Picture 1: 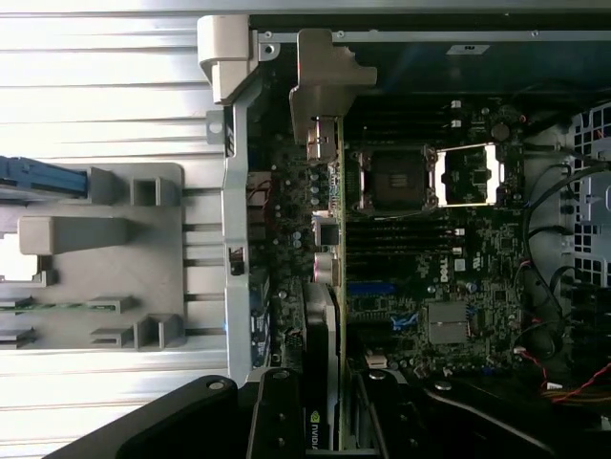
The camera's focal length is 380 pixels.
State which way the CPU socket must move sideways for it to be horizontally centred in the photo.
Left.
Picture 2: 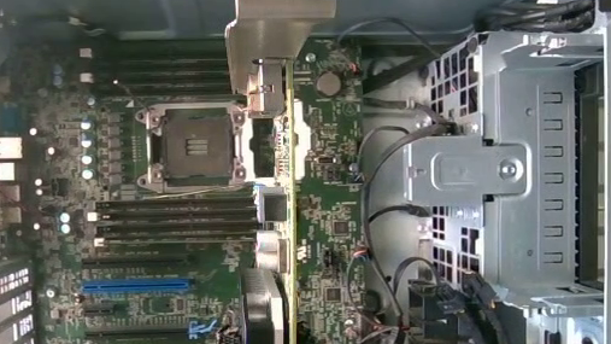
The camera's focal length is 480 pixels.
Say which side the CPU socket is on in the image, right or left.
Left.
